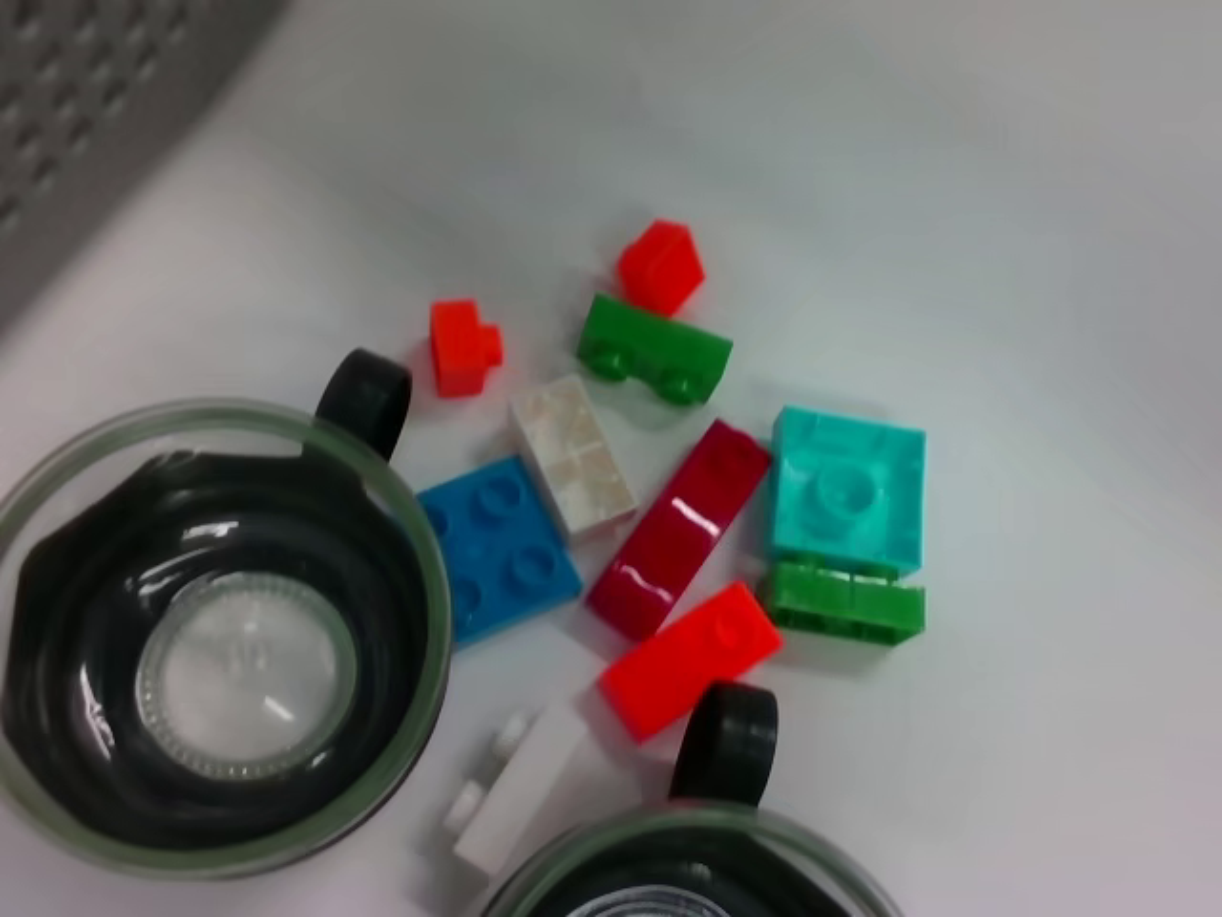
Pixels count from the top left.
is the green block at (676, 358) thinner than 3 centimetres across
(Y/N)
Y
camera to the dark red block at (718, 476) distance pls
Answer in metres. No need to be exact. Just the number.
0.24
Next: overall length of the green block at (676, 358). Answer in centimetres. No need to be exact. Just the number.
3
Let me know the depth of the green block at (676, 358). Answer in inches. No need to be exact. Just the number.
10
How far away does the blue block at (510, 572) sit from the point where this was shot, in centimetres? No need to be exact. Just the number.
23
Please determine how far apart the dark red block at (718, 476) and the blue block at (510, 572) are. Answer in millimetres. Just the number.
48
